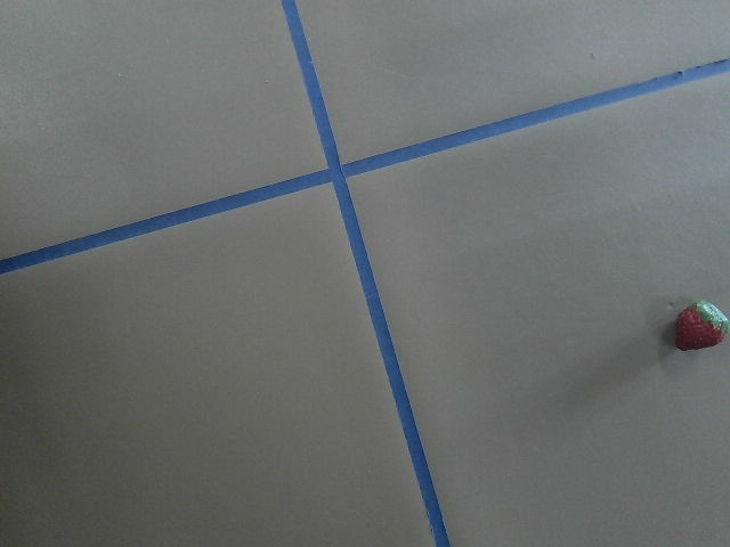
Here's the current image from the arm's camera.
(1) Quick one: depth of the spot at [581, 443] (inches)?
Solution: ~14.9 inches
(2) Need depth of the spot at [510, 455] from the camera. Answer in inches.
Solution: ~14.8 inches
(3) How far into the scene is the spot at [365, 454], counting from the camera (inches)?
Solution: ~14.8 inches
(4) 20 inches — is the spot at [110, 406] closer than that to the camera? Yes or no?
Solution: Yes
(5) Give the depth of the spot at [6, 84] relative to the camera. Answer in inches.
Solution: ~15.3 inches
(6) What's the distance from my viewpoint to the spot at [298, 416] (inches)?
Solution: ~14.8 inches
